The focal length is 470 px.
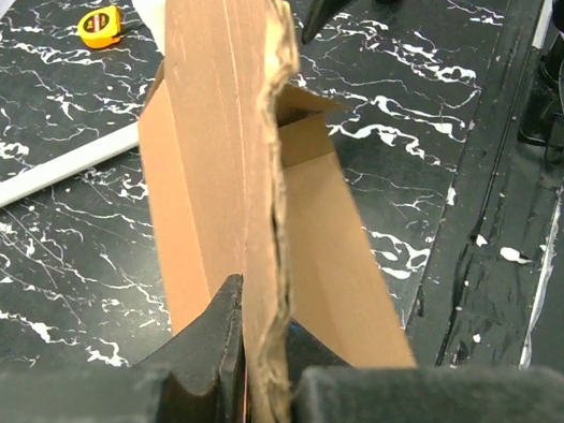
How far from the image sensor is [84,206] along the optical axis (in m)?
0.536

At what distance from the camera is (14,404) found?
0.099 feet

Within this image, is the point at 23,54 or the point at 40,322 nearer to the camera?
the point at 40,322

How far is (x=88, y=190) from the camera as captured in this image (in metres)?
0.546

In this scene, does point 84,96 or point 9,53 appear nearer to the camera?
point 84,96

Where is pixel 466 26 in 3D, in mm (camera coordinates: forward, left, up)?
(586, -225, 226)

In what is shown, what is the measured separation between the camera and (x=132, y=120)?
584 mm

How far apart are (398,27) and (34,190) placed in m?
0.489

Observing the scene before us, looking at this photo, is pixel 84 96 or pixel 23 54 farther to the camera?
pixel 23 54

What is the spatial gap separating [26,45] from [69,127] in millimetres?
187

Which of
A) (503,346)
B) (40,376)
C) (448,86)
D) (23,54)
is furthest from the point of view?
(23,54)

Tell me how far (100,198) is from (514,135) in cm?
47.0

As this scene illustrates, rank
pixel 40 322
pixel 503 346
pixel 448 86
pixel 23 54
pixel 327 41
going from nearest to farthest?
pixel 503 346
pixel 40 322
pixel 448 86
pixel 327 41
pixel 23 54

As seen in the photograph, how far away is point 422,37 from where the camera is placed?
0.587m

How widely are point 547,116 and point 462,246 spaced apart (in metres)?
0.172

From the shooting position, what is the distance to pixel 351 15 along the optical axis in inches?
24.28

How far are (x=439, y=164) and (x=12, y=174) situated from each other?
51.4 centimetres

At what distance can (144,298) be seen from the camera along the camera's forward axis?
1.567ft

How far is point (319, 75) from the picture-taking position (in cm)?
57.9

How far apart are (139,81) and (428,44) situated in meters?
0.369

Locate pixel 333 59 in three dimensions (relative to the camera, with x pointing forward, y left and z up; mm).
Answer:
(588, -63, 188)

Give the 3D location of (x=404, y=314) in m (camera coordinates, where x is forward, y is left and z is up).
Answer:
(0.442, -0.115, -0.097)

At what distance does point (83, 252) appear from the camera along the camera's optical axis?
0.509m
